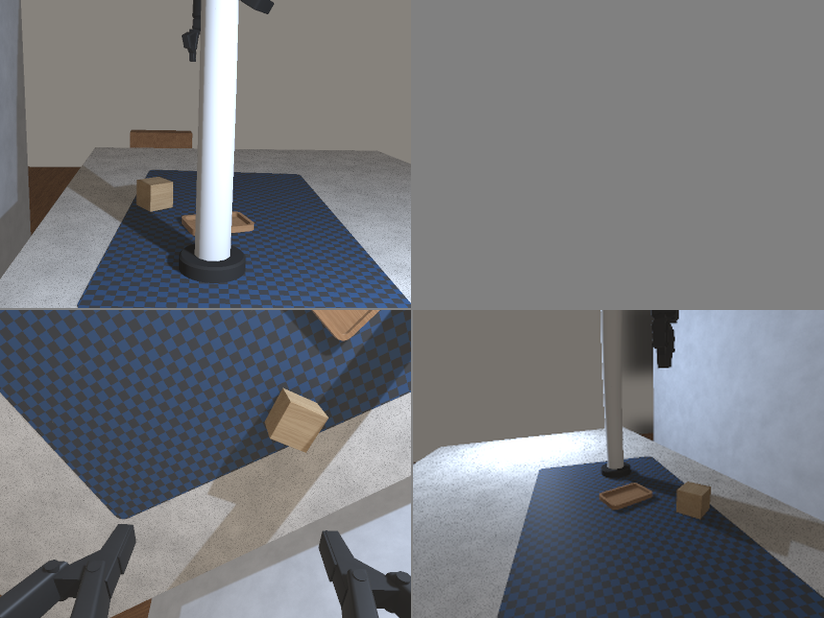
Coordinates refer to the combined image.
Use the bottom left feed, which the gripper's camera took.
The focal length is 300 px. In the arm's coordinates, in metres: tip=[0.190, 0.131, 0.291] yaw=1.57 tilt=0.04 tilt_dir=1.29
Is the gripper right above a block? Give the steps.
Block: at (295, 421)
Spot straight below the gripper: (223, 373)
Error right in the image ≈ 0.084 m
Error up in the image ≈ -0.040 m
Image right, in the arm's axes = (cos(yaw), sin(yaw)) = (cos(1.57), sin(1.57)) = (0.001, 1.000)
Image up, in the arm's axes = (-sin(yaw), cos(yaw)) = (-1.000, 0.001)
Move = error right × image right + error up × image up = 0.084 × (0.001, 1.000) + (-0.040) × (-1.000, 0.001) = (0.040, 0.084) m
New position = tip + move = (0.190, 0.131) + (0.040, 0.084) = (0.230, 0.215) m
Distance to move = √(0.040² + 0.084²) = 0.093 m
Lined up (within 0.02 m)? 0.093 ≥ 0.02, so no
